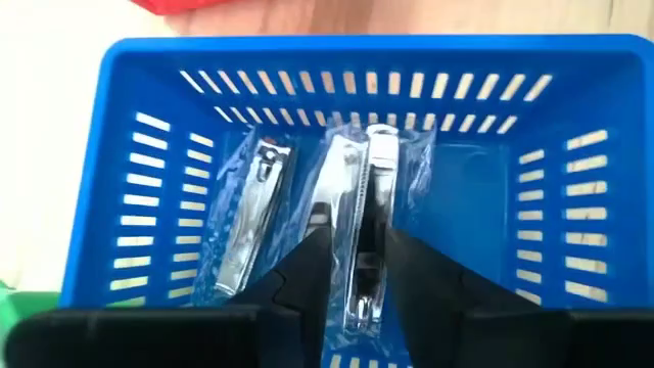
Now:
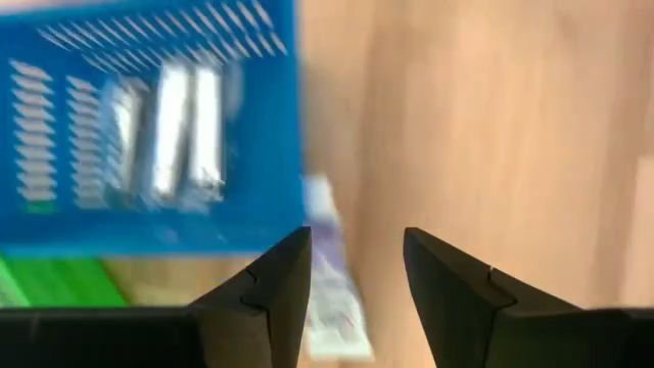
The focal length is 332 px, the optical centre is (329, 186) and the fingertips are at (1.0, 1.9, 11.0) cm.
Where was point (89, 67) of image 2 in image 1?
[217, 122]
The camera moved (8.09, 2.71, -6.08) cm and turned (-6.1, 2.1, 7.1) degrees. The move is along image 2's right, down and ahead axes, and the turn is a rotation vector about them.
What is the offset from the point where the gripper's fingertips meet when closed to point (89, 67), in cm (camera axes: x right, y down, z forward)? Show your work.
Match in image 1: (217, 122)
Lens distortion: small
Corrected for the turn = (217, 122) rotated by (6.1, -2.1, -7.1) degrees = (191, 99)
Disparity in x = 191 - 89 = 102 px
Pixels from centre = 191 - 329 = -138 px
Depth = (focal length * move right - pixels from centre * move ahead) / disparity = (332 * 8.09 - (-138) * (-6.08)) / 102 = (2685.88 - 839.04) / 102 = 1846.84 / 102 = 18.1 cm
Right of the camera ≈ -13.3 cm
Down from the camera ≈ -6.6 cm
Offset = (right, down, depth) - fingertips = (-13.3, -6.6, 18.1) - (1.0, 1.9, 11.0) = (-14.3, -8.5, 7.1) cm
Between the fingers? no
